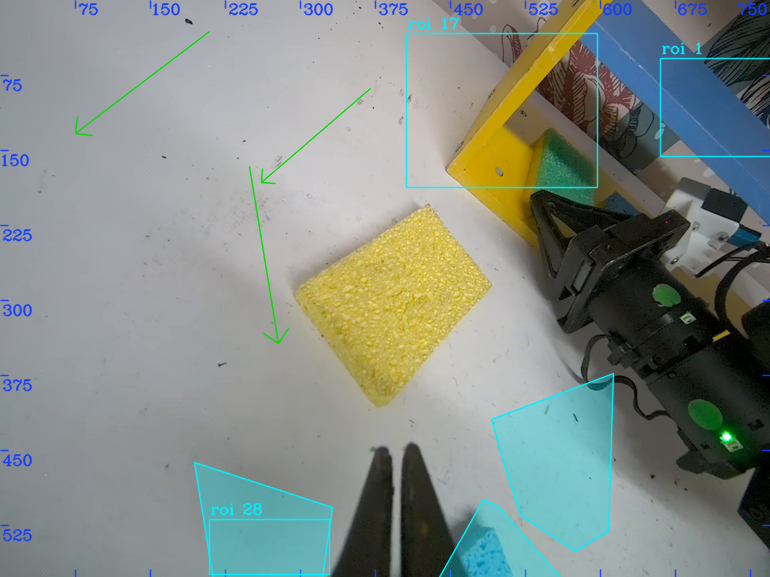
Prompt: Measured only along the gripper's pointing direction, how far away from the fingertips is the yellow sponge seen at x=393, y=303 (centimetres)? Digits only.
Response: 11.5

